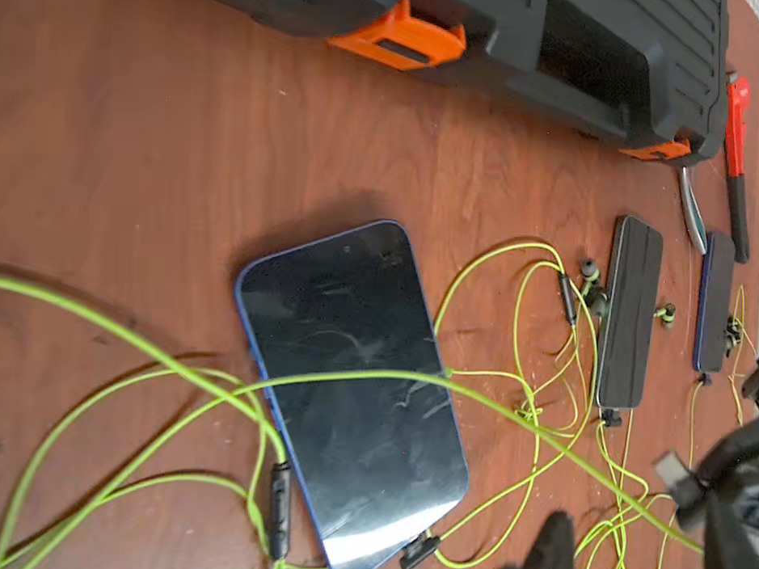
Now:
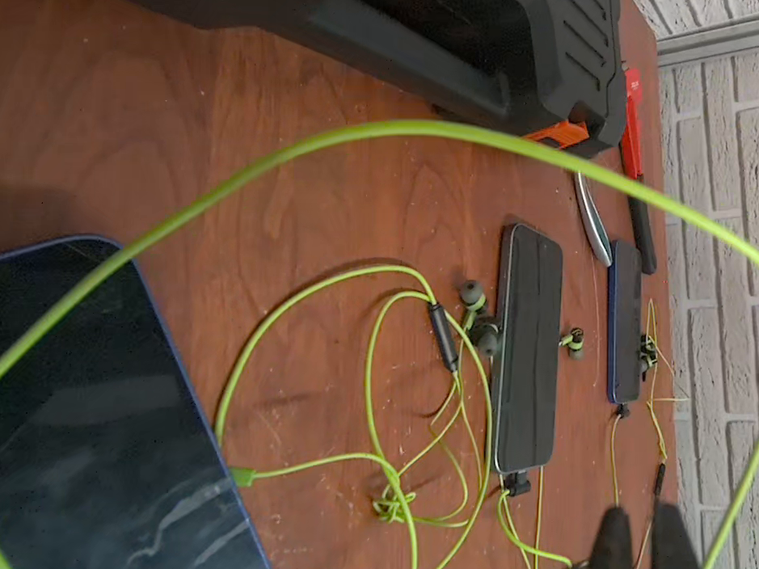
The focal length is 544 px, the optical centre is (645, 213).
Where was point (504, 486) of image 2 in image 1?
[602, 417]
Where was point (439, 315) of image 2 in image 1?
[565, 282]
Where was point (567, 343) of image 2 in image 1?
[661, 315]
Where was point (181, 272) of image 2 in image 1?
[420, 240]
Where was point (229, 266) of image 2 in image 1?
[444, 237]
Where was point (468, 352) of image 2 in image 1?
[583, 312]
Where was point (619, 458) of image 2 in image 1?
[697, 418]
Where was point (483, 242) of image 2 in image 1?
[601, 229]
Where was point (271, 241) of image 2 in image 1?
[466, 222]
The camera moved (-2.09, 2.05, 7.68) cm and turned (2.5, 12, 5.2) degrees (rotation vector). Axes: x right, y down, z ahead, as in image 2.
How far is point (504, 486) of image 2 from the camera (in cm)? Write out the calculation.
Match in image 1: (602, 417)
Lens distortion: small, but non-square pixels can throw off triangulation
Depth by eye ~ 33.4 cm
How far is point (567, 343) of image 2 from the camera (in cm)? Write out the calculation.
Match in image 1: (661, 315)
Lens distortion: small, but non-square pixels can throw off triangulation
Depth by eye ~ 43.1 cm
